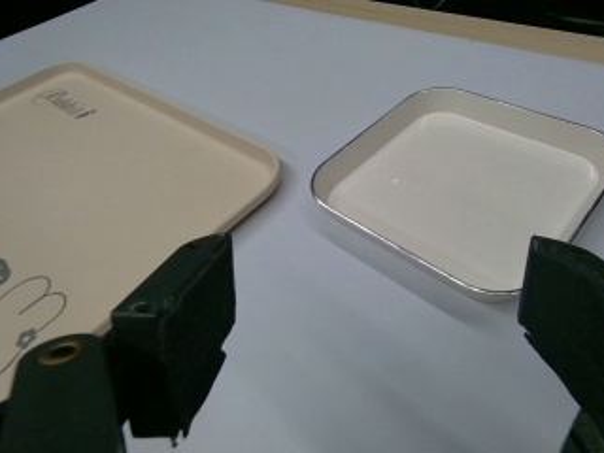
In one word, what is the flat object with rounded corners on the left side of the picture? Tray
Need depth of the surface at (x=518, y=267) from the camera. Estimated at 21.0cm.
Need depth of the white dish at (x=465, y=185) from the camera. Close to 25.6cm.
Which is the more faraway one, the surface at (x=333, y=329) or the surface at (x=189, y=199)? That would be the surface at (x=189, y=199).
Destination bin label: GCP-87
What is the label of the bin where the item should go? The item should go in the bin labelled GCP-87.
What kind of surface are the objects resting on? A plain, pale, flat surface
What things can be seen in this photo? A beige tray with grey line drawings, a white rimmed tray and two dark gripper fingers are in view.
